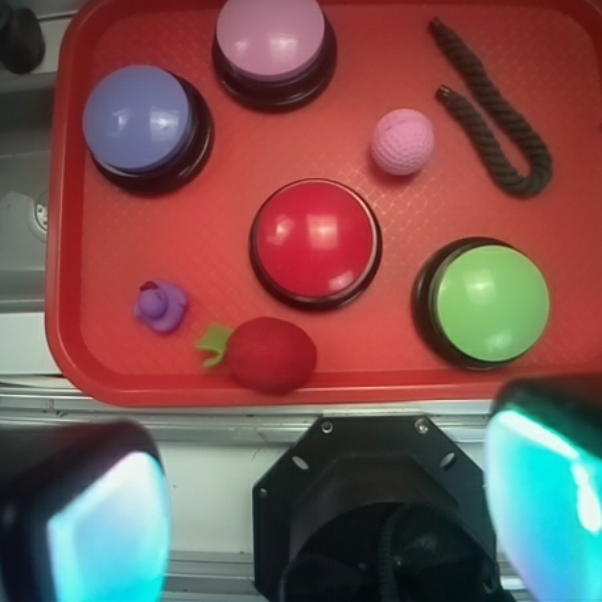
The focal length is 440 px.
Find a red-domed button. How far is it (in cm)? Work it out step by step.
Location: (317, 243)
Endpoints: (315, 180), (315, 308)
Apparent span = 308 - 180 = 128 px
Actual span ≈ 7.9 cm
Distance from the camera = focal length * actual span / apparent span = 440 * 7.9 / 128 = 27.2 cm
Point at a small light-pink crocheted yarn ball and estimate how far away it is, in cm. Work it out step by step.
Location: (403, 143)
Endpoints: (402, 108), (402, 176)
Apparent span = 176 - 108 = 68 px
Actual span ≈ 4.1 cm
Distance from the camera = focal length * actual span / apparent span = 440 * 4.1 / 68 = 26.5 cm
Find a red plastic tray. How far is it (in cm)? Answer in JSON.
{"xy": [593, 167], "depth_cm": 30.3}
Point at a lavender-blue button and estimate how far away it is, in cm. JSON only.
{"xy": [144, 123], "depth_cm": 26.9}
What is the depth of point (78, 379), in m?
0.28
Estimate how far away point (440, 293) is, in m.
0.27
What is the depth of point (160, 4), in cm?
30.5
